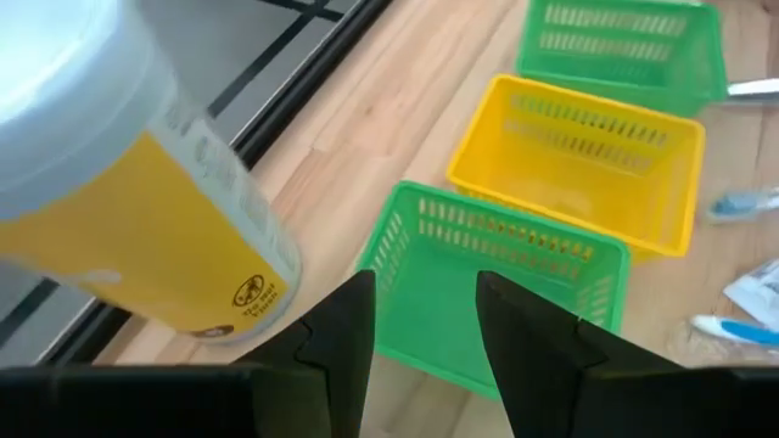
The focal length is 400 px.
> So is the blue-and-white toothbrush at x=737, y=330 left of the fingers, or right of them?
That's right.
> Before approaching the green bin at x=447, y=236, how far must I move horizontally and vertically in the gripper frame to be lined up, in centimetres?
Go 3.0 centimetres to the right and 5.5 centimetres down.
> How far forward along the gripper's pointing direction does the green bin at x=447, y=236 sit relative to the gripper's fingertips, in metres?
It's 0.177 metres.
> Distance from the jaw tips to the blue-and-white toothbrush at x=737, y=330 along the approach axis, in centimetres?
Something like 12.1 centimetres.
